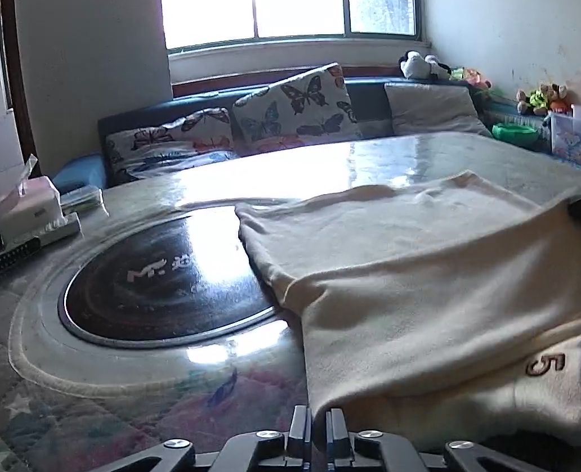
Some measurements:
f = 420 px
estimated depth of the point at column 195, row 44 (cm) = 262
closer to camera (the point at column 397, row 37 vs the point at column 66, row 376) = point at column 66, row 376
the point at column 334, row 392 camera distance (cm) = 16
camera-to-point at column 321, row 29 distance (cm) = 285
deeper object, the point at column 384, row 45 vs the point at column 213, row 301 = point at column 384, row 45
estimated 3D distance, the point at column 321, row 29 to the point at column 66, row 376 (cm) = 314
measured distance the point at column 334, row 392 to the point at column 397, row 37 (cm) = 337
